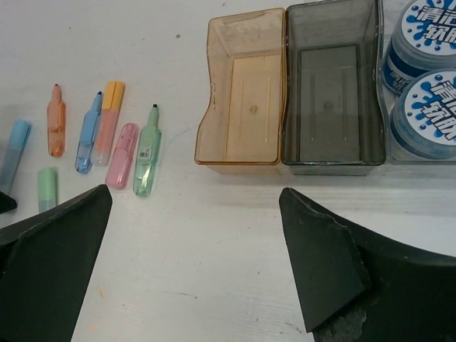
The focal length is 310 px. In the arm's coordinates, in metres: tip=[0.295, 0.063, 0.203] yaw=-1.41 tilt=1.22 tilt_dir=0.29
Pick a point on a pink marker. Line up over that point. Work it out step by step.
Pink marker: pixel (116, 179)
Going straight down, the gripper lands at: (263, 227)
Offset right in the picture ≈ -0.175 m
Offset up in the picture ≈ 0.062 m
Picture right, in the arm's axes = (cos(yaw), sin(yaw)) = (cos(-1.41), sin(-1.41)) = (0.160, -0.987)
Picture up, in the arm's axes = (-sin(yaw), cos(yaw)) = (0.987, 0.160)
Move = offset right * picture right + offset up * picture up = -0.175 * (0.160, -0.987) + 0.062 * (0.987, 0.160) = (0.033, 0.183) m
Goal = tip + move = (0.295, 0.063) + (0.033, 0.183) = (0.328, 0.246) m
Distance to move = sqrt(0.033^2 + 0.183^2) = 0.186 m
Lined up to begin with (within 0.02 m)? 0.186 >= 0.02, so no
